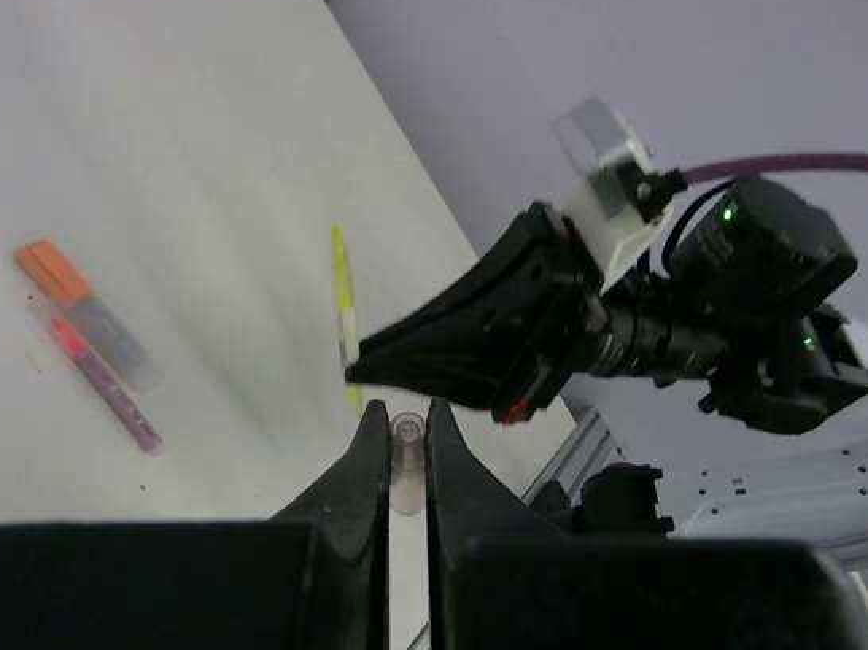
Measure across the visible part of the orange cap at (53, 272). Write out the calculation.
Actual span ≈ 4.3 cm
Opposite edges: (28, 245), (77, 299)
Apparent span = √((77 - 28)² + (299 - 245)²) = 73 px
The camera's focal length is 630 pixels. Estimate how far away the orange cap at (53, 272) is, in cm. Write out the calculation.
Distance from the camera = focal length × actual span / apparent span = 630 × 4.3 / 73 = 37.1 cm
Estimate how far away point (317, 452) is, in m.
0.50
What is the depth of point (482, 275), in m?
0.31
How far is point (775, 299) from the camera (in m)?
0.29
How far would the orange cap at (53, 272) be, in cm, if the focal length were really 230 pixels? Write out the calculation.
Distance from the camera = focal length × actual span / apparent span = 230 × 4.3 / 73 = 13.5 cm
